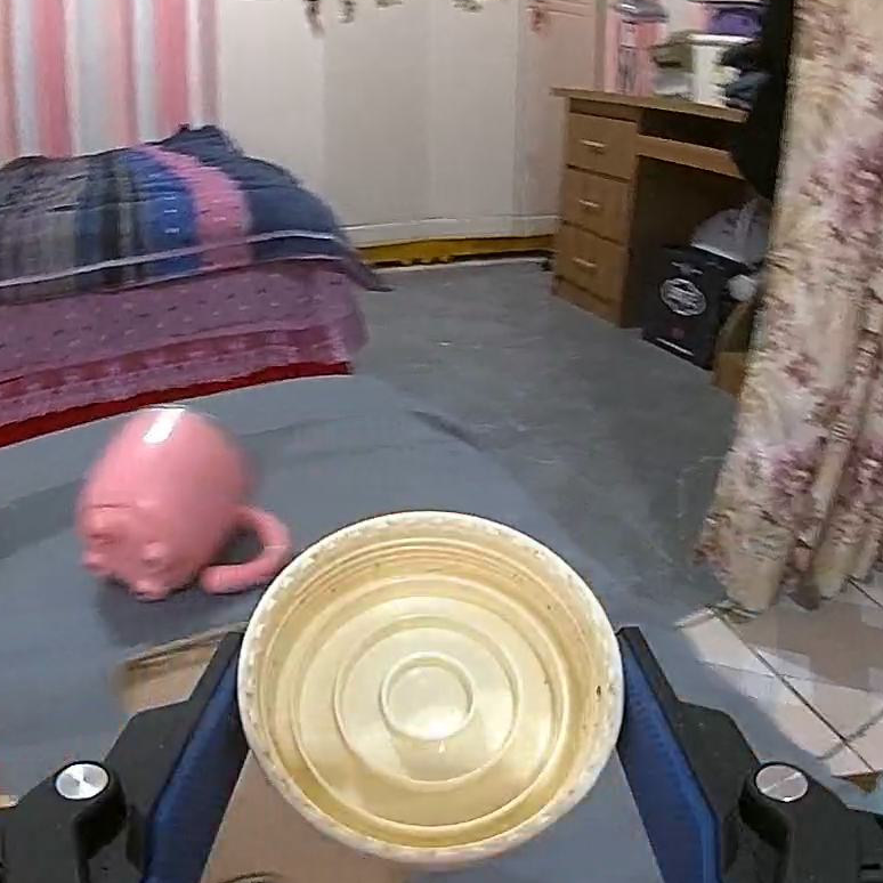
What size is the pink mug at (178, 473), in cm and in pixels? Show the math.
True span ≈ 8.6 cm
Edge pixels: (173, 406), (187, 585)
Apparent span = sqrt((187 - 173)^2 + (585 - 406)^2) = 180 px
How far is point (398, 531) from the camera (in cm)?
12.0
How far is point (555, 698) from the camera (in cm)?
10.7
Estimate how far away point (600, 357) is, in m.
1.913
